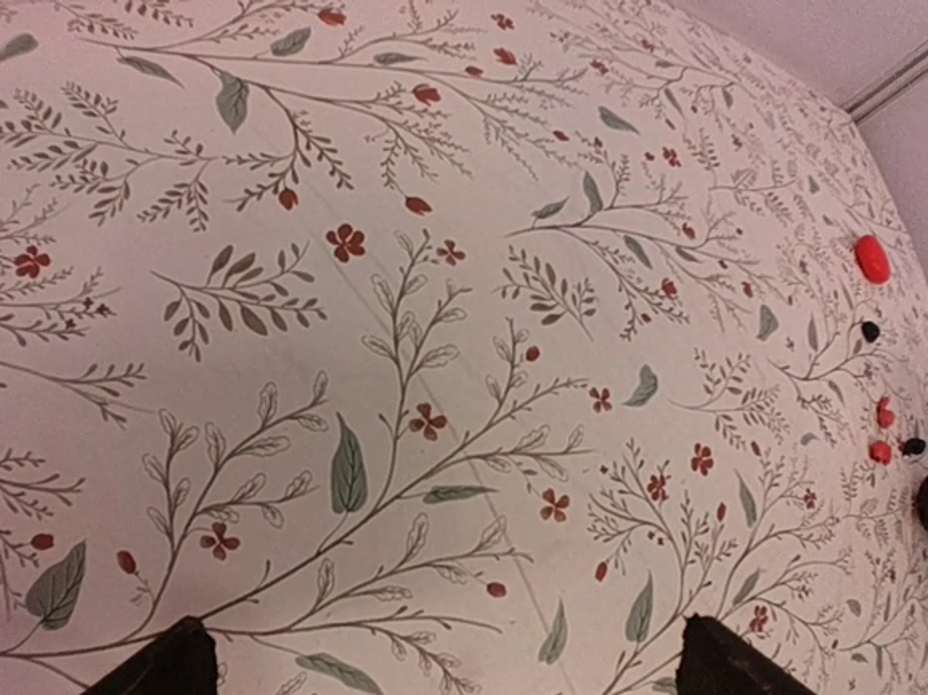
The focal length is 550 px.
From where the fingers are now, what move reaches the floral cloth at pixel (410, 344)? Give all three directions. Answer in millimetres. Answer in a sentence.
=> The gripper-frame move from the fingertips to the floral cloth at pixel (410, 344) is 15 mm to the left, 8 mm up and 134 mm forward.
